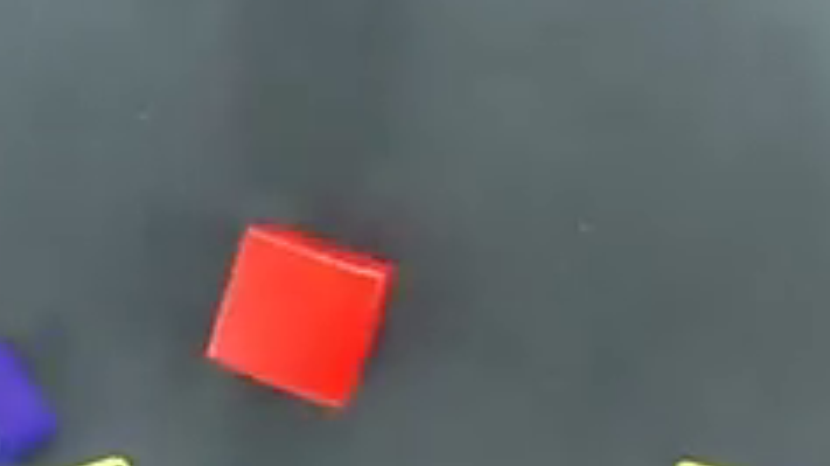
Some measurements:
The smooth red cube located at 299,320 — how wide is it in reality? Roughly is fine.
32 mm wide.

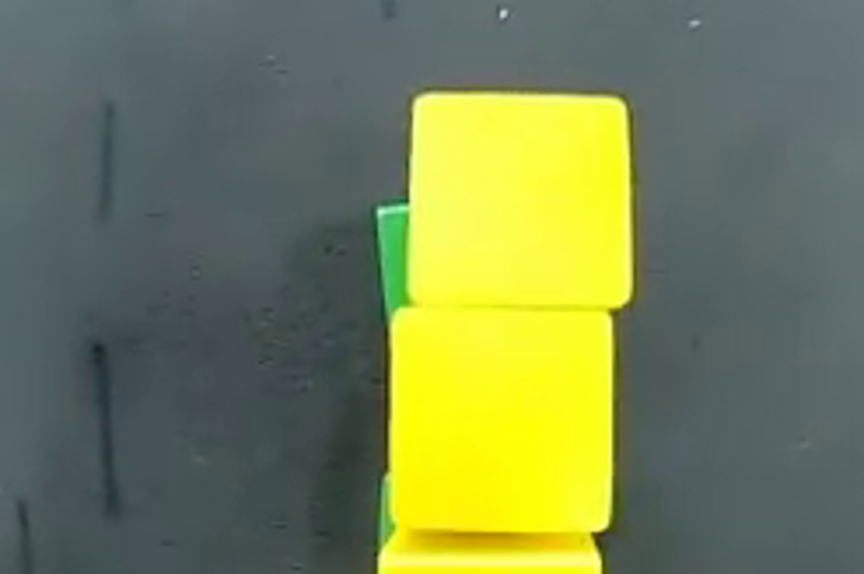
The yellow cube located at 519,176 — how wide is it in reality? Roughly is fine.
30 mm wide.

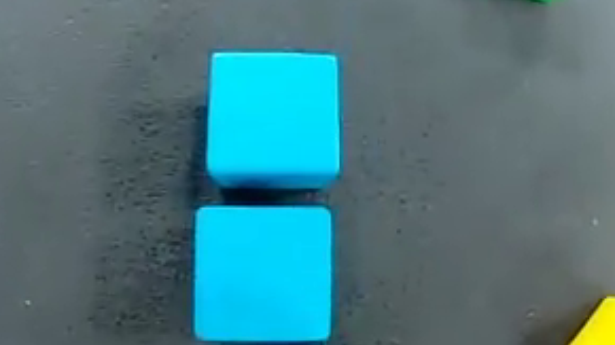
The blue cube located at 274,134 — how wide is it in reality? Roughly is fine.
30 mm wide.

